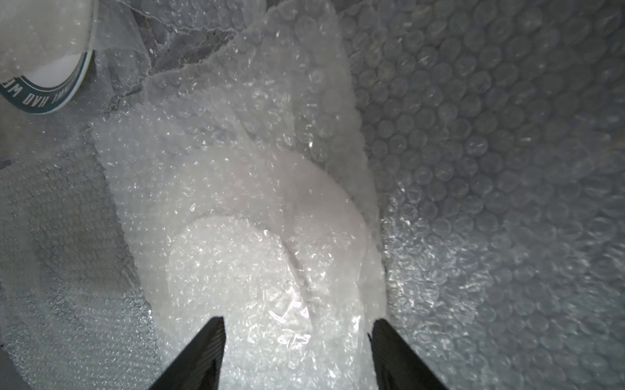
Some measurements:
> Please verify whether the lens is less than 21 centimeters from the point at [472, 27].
yes
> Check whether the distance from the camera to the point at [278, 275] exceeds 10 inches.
no
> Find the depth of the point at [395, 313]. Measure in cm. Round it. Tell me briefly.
In this image, the depth of the point at [395, 313] is roughly 15 centimeters.
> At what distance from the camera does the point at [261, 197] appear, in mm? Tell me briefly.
The depth of the point at [261, 197] is 140 millimeters.
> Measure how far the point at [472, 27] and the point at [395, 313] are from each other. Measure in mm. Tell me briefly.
The distance from the point at [472, 27] to the point at [395, 313] is 152 millimeters.
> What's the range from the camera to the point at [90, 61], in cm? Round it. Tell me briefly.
The point at [90, 61] has a depth from the camera of 18 centimeters.
